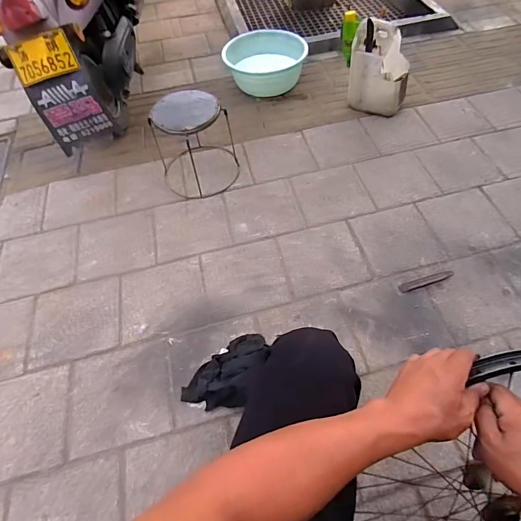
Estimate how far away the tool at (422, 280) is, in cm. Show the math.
Edge pixels: (399, 290), (453, 273)
Real size parallel to the image plane ≈ 17.0 cm
Apparent size = √((453 - 399)² + (290 - 273)²) = 57 px
Focal length ≈ 380 px
Distance = focal length · real size / apparent size = 380 · 17.0 / 57 = 113.3 cm
